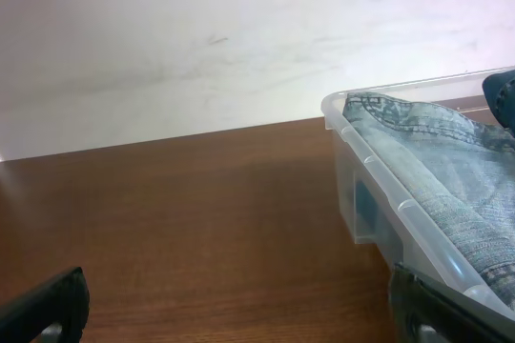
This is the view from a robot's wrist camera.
**Question:** Does the blue garment at column 456, row 158 lie closer than 200mm to the tips of the claw?
A: No B: Yes
**Answer:** A

